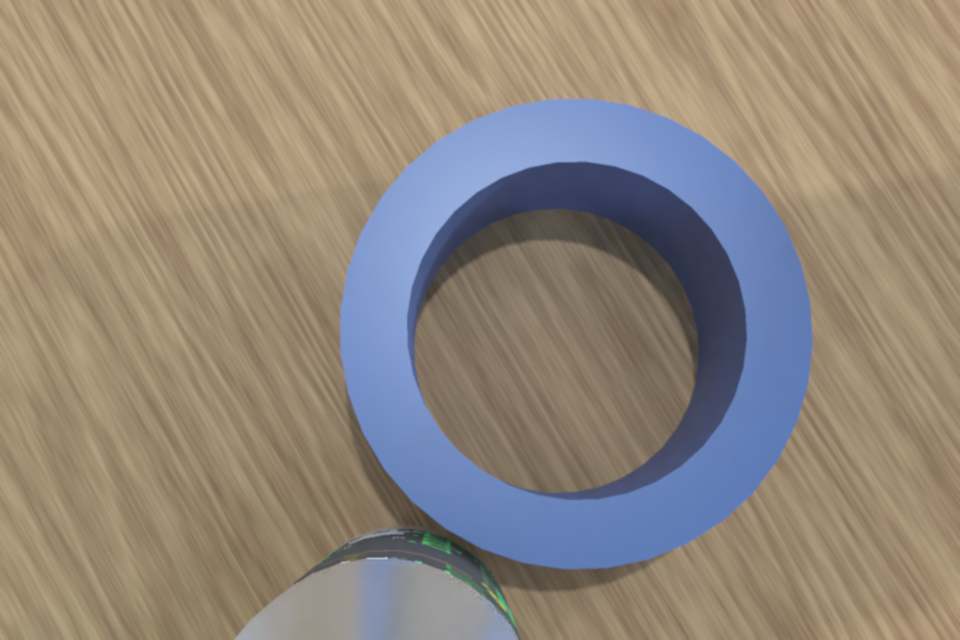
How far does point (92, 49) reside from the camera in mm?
297

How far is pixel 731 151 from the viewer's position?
0.977 feet

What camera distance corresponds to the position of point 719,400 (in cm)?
25.5

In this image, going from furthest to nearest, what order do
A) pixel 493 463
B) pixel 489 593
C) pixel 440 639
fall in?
pixel 493 463
pixel 489 593
pixel 440 639

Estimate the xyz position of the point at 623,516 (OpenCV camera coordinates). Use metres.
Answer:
(0.031, 0.043, 0.237)

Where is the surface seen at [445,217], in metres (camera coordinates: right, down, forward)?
(-0.008, -0.023, 0.245)

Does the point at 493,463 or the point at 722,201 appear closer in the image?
the point at 722,201

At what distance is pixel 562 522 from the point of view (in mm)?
237

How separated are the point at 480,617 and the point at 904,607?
15.8cm

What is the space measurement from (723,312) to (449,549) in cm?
8.7

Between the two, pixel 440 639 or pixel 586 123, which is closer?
pixel 440 639

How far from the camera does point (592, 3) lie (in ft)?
0.99

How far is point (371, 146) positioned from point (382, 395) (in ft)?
0.28

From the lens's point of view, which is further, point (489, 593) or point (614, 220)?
point (614, 220)

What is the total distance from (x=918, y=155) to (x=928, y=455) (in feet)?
0.27

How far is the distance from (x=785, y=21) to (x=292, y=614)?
218mm

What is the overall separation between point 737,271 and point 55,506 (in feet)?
0.60

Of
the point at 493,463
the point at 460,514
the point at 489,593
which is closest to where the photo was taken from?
the point at 489,593

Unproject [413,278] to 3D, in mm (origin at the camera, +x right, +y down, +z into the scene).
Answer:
(-15, -9, 243)

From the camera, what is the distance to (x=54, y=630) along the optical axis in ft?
0.91

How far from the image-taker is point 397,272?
243mm

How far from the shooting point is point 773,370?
0.795 ft

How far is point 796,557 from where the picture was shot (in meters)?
0.28
